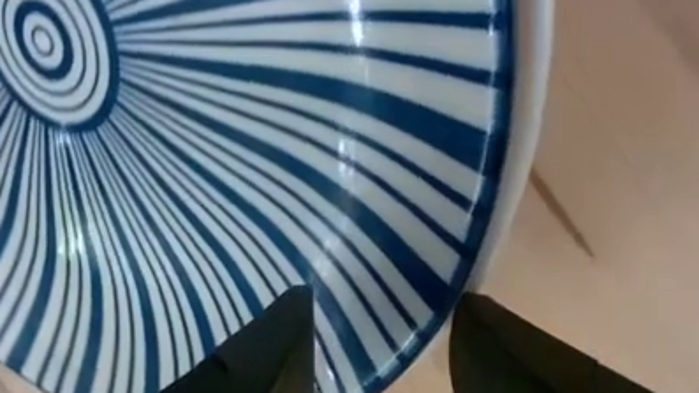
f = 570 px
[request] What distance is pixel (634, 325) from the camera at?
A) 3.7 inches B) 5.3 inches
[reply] B
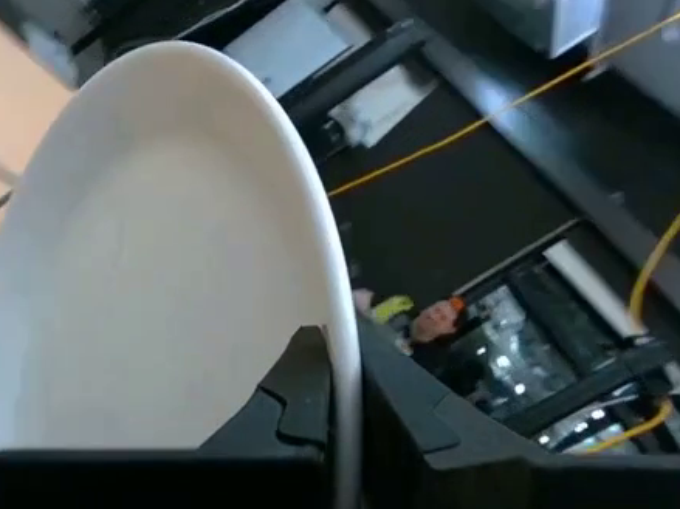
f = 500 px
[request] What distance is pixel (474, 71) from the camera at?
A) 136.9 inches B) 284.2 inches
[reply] A
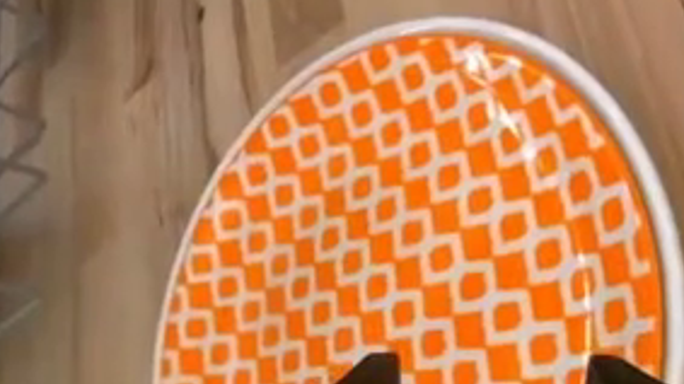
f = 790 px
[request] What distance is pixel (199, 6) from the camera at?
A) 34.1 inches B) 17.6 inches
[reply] B
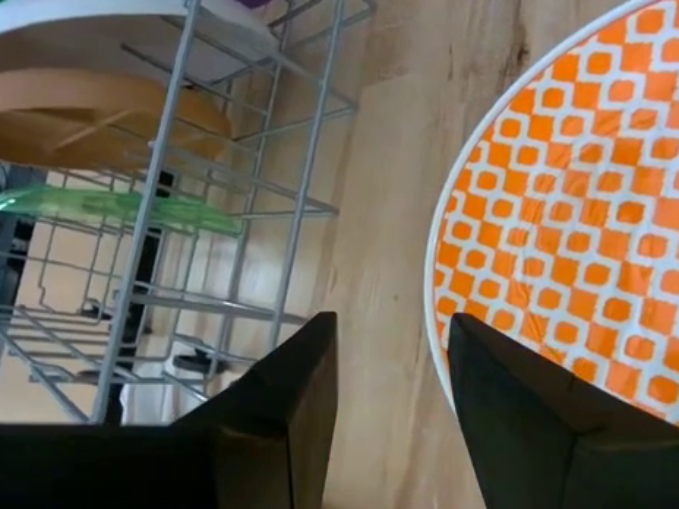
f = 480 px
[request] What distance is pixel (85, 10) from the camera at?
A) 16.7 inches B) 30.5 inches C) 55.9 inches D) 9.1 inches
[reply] D
